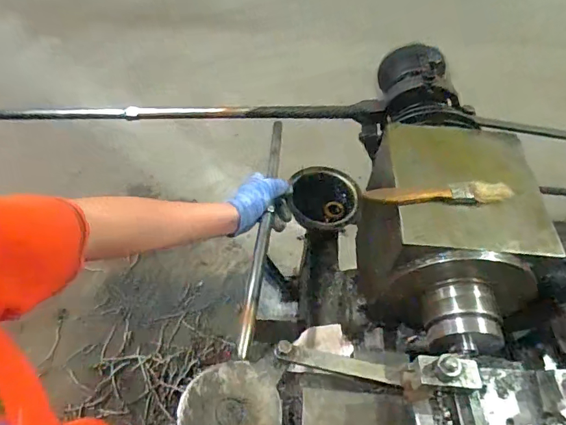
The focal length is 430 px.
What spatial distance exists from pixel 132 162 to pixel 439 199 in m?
0.519

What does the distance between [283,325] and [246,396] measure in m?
0.294

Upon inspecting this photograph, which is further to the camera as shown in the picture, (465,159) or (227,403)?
(465,159)

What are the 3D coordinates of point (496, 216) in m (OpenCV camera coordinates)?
(0.210, 0.004, 0.426)

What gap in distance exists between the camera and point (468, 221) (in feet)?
1.398

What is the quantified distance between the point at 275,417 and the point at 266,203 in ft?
0.915

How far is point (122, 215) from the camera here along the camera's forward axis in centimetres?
52.9

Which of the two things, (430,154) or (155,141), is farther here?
(155,141)

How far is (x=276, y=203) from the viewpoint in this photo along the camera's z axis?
25.04 inches

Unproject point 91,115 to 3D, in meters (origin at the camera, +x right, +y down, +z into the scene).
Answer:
(-0.295, -0.149, 0.667)

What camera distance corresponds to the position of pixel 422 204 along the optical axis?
1.417 feet

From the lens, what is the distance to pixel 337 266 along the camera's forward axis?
73.6 cm

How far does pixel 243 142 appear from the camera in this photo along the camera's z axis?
0.705 metres

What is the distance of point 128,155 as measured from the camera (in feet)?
2.385

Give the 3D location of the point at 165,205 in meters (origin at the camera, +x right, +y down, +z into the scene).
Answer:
(-0.150, -0.009, 0.552)

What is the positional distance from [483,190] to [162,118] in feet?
1.528

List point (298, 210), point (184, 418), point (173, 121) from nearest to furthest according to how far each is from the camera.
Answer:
point (184, 418)
point (173, 121)
point (298, 210)

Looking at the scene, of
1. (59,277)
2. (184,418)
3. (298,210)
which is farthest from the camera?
(298,210)

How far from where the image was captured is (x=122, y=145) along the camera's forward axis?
711 millimetres

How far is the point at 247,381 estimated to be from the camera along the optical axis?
441 millimetres

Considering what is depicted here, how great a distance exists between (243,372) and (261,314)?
280mm

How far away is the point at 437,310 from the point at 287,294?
1.177 ft

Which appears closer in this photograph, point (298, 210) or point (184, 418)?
point (184, 418)
